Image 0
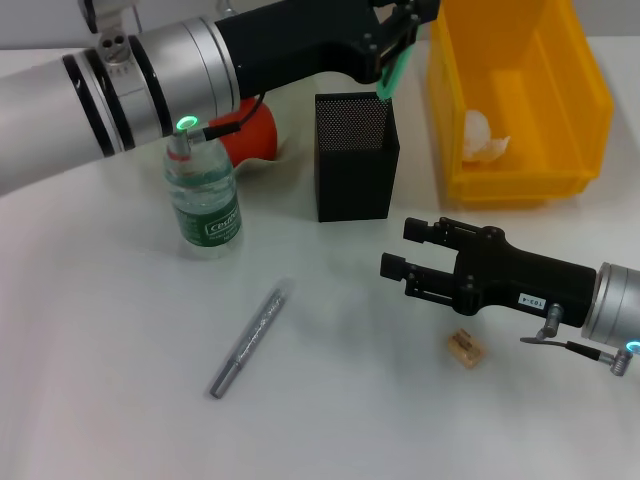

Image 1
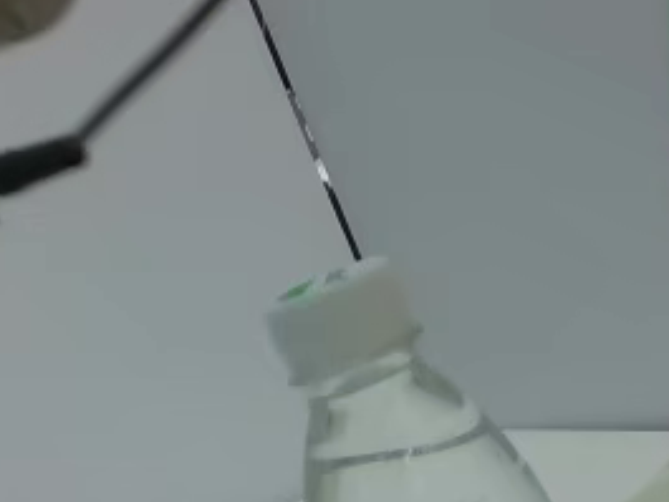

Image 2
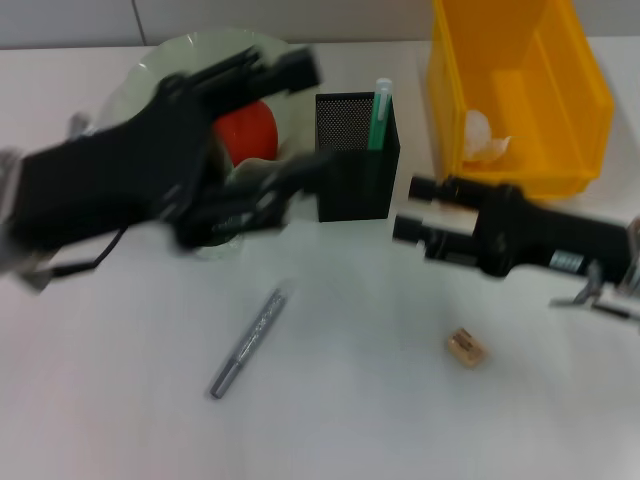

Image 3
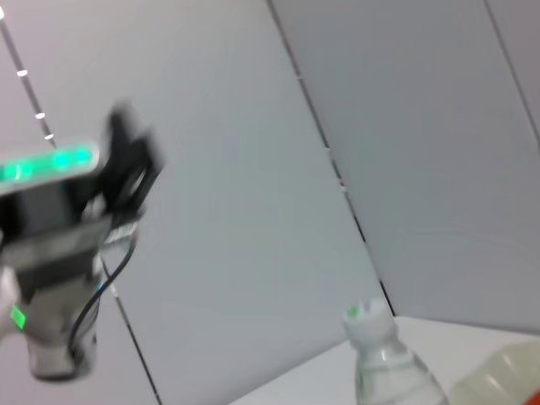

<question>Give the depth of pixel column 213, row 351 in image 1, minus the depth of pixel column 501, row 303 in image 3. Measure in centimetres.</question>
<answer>20.4</answer>
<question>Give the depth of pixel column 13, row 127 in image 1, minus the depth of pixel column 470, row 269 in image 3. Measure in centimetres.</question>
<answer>13.4</answer>
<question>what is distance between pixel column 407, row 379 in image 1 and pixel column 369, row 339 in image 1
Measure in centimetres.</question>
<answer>1.4</answer>
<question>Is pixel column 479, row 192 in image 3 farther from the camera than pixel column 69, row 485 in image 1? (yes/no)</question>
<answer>no</answer>
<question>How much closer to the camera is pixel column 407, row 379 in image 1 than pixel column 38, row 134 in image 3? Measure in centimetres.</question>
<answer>47.5</answer>
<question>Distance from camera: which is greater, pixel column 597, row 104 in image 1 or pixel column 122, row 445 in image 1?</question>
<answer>pixel column 122, row 445 in image 1</answer>
